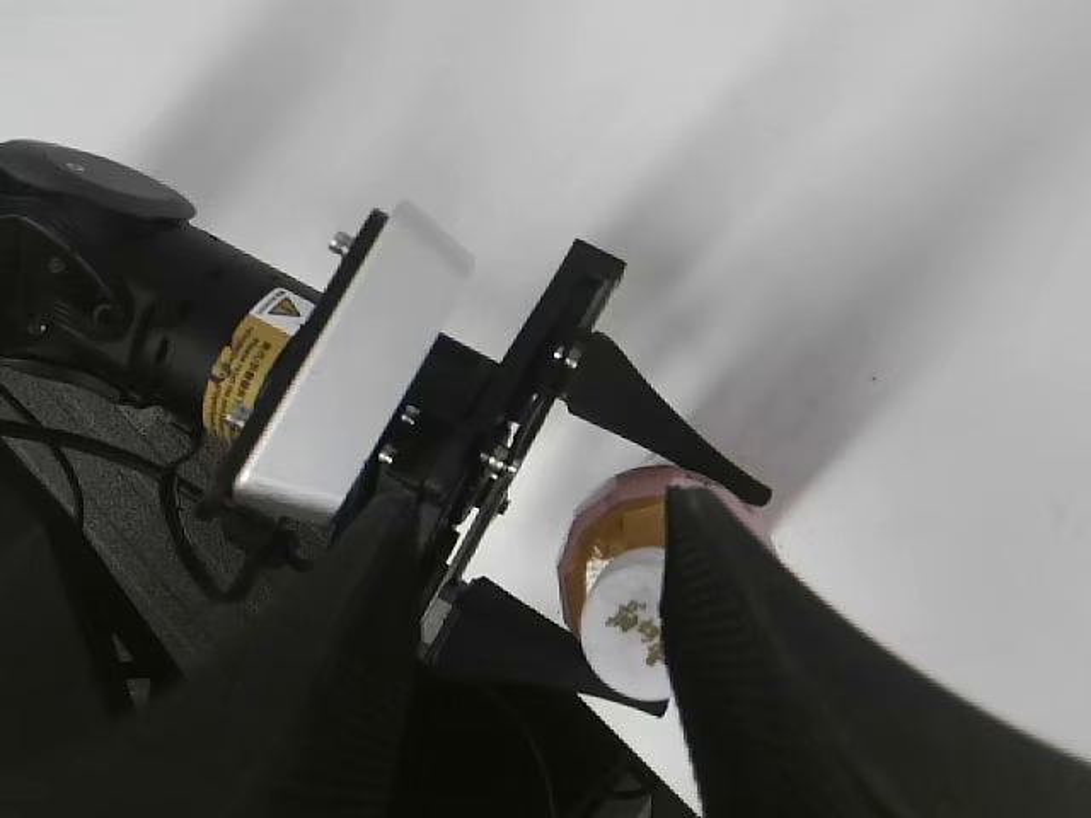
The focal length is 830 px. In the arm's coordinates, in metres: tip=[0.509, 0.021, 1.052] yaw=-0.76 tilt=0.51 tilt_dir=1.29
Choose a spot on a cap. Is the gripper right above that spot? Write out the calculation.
Cap: at (629, 626)
Spot straight below the gripper: (637, 478)
Error right in the image ≈ 0.005 m
Error up in the image ≈ -0.026 m
Image right, in the arm's axes = (cos(yaw), sin(yaw)) = (cos(-0.76), sin(-0.76)) = (0.725, -0.689)
Image up, in the arm's axes = (-sin(yaw), cos(yaw)) = (0.689, 0.725)
Move = error right × image right + error up × image up = 0.005 × (0.725, -0.689) + (-0.026) × (0.689, 0.725) = (-0.014, -0.022) m
Goal = tip + move = (0.509, 0.021) + (-0.014, -0.022) = (0.495, -0.001) m
Distance to move = √((-0.014)² + (-0.022)²) = 0.026 m
Lined up (within 0.02 m)? 0.026 ≥ 0.02, so no
